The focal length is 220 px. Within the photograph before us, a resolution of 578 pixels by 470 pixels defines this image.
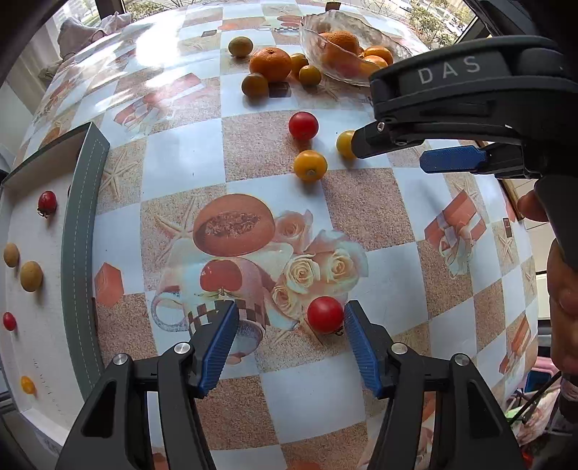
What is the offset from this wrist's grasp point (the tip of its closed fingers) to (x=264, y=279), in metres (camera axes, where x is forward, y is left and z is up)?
(0.005, 0.016, 0.015)

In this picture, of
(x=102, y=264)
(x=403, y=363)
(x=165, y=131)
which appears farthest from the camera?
(x=165, y=131)

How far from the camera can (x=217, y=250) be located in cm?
13.5

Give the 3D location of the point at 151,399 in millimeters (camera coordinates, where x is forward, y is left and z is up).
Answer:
(108, 99, -109)

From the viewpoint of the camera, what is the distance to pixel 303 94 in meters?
0.169

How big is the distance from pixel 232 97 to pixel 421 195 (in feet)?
0.607

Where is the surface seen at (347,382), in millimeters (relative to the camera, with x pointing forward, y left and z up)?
(129, -39, -93)

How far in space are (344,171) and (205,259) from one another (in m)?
0.117

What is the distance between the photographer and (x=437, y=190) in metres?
0.169

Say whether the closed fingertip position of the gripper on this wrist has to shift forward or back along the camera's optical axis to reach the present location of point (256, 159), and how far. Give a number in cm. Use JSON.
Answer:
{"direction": "forward", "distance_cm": 1.9}

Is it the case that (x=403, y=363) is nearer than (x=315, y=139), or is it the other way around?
(x=403, y=363)

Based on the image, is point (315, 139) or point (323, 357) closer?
point (323, 357)

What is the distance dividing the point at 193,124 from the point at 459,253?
0.256 meters

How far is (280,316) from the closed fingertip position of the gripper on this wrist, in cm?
1.0

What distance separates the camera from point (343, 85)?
7.07 inches

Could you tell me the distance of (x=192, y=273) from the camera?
130 millimetres

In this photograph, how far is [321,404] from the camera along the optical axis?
0.124 metres

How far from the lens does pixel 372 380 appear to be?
0.217ft

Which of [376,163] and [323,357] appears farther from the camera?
[376,163]

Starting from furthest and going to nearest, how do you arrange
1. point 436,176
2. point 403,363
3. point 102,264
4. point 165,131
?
point 436,176 → point 165,131 → point 102,264 → point 403,363

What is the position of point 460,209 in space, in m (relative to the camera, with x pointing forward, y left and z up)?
(0.170, -0.165, 0.037)

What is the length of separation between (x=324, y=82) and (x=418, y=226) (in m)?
0.164

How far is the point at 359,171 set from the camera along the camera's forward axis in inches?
6.29

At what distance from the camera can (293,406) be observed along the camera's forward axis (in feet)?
0.398

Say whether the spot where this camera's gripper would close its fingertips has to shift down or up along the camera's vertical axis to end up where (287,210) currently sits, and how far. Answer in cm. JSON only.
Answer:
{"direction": "up", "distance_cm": 5.9}

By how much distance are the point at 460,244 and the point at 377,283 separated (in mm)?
102

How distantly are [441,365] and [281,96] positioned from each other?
21.8cm
